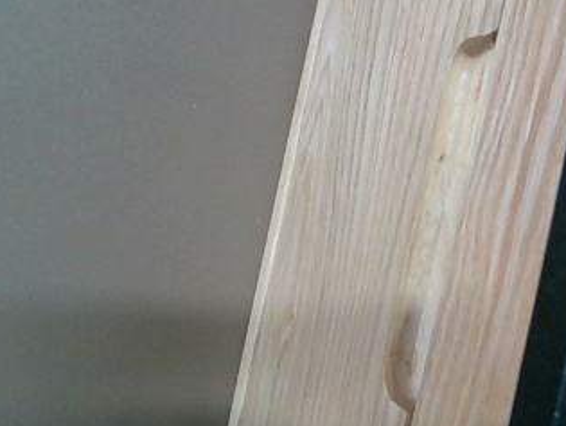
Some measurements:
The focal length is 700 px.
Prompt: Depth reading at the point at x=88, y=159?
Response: I'd estimate 13.0 in.

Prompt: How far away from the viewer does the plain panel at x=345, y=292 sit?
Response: It's about 10.7 in away.

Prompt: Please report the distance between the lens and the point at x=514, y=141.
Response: 7.5 in, roughly.

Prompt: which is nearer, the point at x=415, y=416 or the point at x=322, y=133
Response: The point at x=415, y=416 sits closer.

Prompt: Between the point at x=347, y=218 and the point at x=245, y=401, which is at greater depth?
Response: Looks like the point at x=245, y=401.

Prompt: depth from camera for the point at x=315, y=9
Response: The camera is 13.9 in from the point at x=315, y=9.

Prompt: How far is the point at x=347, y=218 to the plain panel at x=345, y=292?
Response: It's about 1.2 in.

